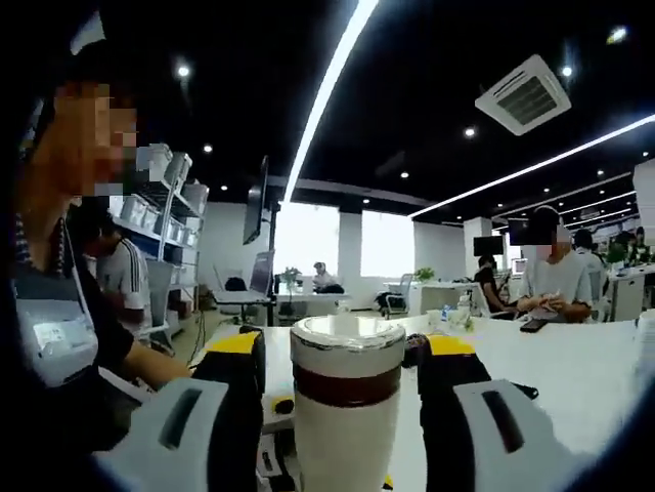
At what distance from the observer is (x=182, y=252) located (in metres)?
2.75

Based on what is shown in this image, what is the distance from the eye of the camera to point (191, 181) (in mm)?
2955

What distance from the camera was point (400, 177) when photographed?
12.928 feet

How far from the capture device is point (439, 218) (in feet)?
17.54

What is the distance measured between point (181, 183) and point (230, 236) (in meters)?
2.35

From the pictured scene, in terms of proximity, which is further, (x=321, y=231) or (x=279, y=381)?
(x=321, y=231)

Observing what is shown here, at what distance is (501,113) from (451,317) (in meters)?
2.24

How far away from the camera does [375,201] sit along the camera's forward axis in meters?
5.19

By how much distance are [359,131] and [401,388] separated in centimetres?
301.8

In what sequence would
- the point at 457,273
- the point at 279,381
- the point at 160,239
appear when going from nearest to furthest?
the point at 279,381 < the point at 160,239 < the point at 457,273

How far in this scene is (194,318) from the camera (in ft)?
9.34

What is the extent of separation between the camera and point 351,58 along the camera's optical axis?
1.58 m

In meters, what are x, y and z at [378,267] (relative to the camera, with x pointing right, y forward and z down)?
(0.934, 4.952, 0.646)

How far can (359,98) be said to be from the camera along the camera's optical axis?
2.15m

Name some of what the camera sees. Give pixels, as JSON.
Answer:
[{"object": "cup lid", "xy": [348, 359]}]

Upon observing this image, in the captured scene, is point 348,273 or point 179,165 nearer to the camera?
point 179,165

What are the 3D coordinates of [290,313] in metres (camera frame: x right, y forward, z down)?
(-0.715, 3.040, 1.103)

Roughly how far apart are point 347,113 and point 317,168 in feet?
4.80
